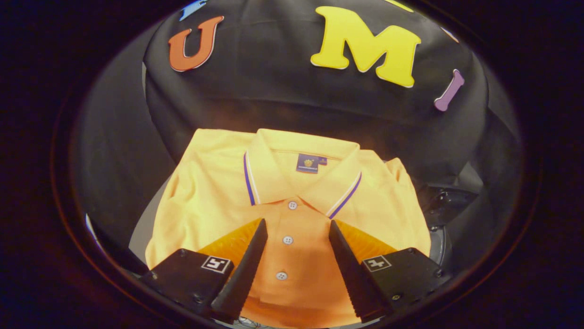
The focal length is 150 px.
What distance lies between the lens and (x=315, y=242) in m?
0.137

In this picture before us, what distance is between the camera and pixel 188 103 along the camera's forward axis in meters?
0.563

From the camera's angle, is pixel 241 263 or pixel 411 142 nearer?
pixel 241 263

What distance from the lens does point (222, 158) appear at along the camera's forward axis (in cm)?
21.4

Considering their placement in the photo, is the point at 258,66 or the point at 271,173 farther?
the point at 258,66

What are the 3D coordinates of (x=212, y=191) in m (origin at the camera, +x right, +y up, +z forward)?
(-0.098, -0.037, 0.169)

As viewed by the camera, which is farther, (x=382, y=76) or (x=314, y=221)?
(x=382, y=76)

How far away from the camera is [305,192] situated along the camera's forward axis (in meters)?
0.180

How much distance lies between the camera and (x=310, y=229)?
14.7cm

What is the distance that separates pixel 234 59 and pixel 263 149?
503 millimetres

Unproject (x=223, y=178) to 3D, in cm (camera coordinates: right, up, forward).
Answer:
(-9.1, -2.1, 19.1)

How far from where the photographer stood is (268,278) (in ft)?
0.331

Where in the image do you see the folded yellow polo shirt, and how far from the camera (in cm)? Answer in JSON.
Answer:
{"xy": [294, 205], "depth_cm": 17.0}

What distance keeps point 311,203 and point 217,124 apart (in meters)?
0.662

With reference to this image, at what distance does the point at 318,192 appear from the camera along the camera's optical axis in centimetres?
18.0

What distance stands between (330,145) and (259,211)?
152mm

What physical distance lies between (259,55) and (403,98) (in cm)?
56.5

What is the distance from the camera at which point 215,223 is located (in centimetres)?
14.1
